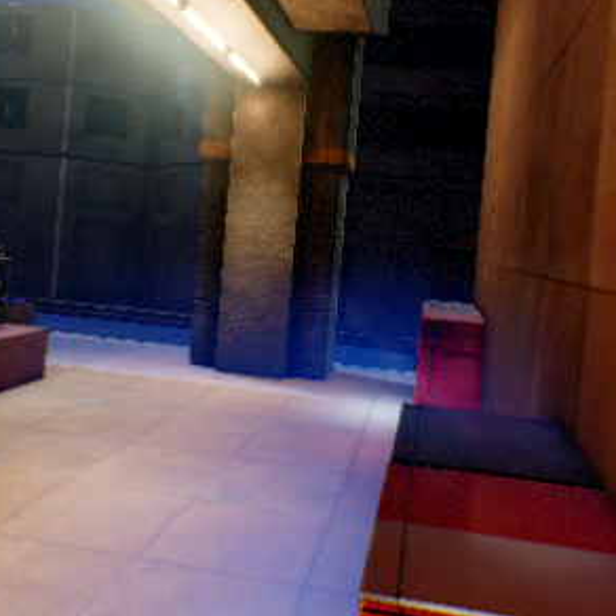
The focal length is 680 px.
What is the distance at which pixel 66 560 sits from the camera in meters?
6.08

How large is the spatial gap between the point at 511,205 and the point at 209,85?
31.4 ft

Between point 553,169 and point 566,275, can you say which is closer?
point 566,275

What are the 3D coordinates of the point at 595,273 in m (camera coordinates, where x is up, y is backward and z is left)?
(0.17, -3.06, -1.31)

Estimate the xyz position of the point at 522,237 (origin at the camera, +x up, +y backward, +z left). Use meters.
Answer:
(0.63, -5.76, -1.84)

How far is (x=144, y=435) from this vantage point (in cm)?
973

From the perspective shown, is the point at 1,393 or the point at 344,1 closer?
the point at 344,1

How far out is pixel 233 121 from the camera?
47.0 ft

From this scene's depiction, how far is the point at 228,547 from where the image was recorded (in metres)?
6.56

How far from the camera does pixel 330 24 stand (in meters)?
11.6

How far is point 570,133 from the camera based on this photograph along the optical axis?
153 inches

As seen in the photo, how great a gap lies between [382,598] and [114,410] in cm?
972

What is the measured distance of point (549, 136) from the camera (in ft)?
15.2

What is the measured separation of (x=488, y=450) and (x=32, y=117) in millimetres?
28063

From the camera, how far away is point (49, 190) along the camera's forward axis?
27.1 meters

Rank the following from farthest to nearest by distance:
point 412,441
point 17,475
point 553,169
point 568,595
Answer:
point 17,475 → point 553,169 → point 412,441 → point 568,595

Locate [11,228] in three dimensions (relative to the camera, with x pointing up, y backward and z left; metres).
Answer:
(3.36, -27.57, 12.15)

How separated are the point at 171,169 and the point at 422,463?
2582 centimetres

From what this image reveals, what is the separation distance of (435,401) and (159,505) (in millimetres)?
3812

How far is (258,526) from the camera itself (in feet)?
23.2

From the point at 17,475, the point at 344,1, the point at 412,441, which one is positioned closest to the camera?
the point at 412,441

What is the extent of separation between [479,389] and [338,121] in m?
7.26

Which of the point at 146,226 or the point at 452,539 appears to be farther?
the point at 146,226
